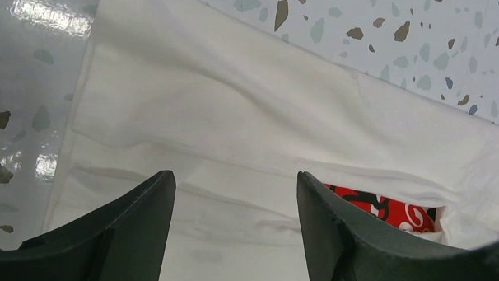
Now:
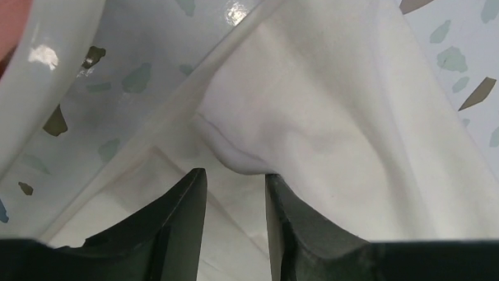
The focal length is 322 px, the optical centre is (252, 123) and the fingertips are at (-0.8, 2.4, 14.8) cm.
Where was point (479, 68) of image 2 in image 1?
out of view
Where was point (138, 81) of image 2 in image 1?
[43, 120]
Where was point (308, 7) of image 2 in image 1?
[108, 19]
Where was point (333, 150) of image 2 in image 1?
[190, 99]
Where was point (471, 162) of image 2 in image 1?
[303, 59]
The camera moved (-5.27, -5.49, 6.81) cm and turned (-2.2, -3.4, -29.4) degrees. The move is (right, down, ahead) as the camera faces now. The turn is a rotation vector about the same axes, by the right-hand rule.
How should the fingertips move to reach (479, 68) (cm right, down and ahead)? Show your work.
Match in image 1: out of view, so can't triangulate
Depth by eye ≈ 18.3 cm
Right of the camera ≈ 13.1 cm
Down from the camera ≈ -3.2 cm
From the fingertips = (right, down, depth) − fingertips = (13.1, -3.2, 18.3) − (-0.8, 2.4, 14.8) = (13.9, -5.6, 3.5) cm
Between the fingers? no
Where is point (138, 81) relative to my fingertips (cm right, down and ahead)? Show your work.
Match in image 1: (43, 120)
Lens distortion: small
Corrected for the turn = (43, 120) rotated by (2.2, 3.4, 29.4) degrees = (97, 14)
Parallax in y = 14 − 81 = -67 px
Pixels from centre = 14 − 123 = -109 px
Depth = (focal length × move down − pixels from centre × move ahead) / parallax = (322 × (-5.49) − (-109) × 6.81) / (-67) = (-1767.78 − (-742.29)) / (-67) = -1025.49 / (-67) = 15.3 cm
Right of the camera = (x − centre x) × depth / focal length = (138 − 252) × 15.3 / 322 = -5.4 cm
Down from the camera = (y − centre y) × depth / focal length = (81 − 123) × 15.3 / 322 = -2.0 cm
From the fingertips = (right, down, depth) − fingertips = (-5.4, -2.0, 15.3) − (-0.8, 2.4, 14.8) = (-4.6, -4.4, 0.5) cm
Between the fingers? no
